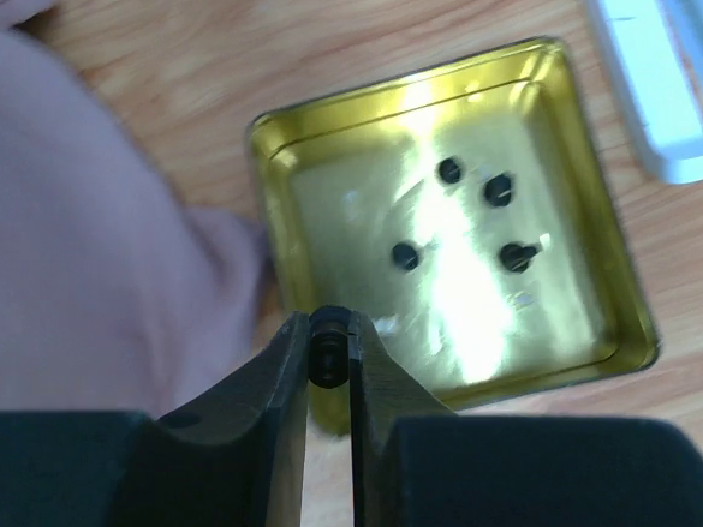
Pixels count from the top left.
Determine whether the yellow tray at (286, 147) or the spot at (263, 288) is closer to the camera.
The spot at (263, 288) is closer to the camera.

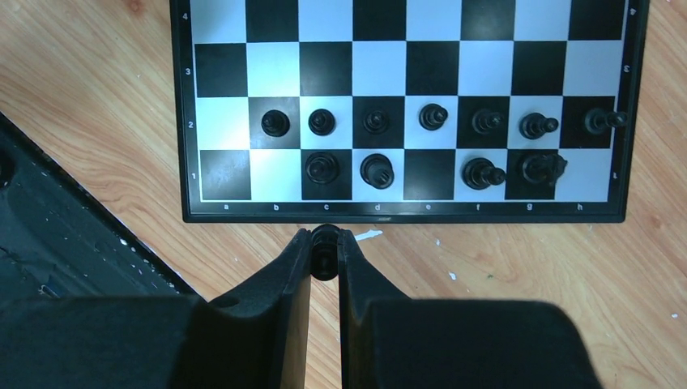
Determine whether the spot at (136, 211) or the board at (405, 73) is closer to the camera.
The board at (405, 73) is closer to the camera.

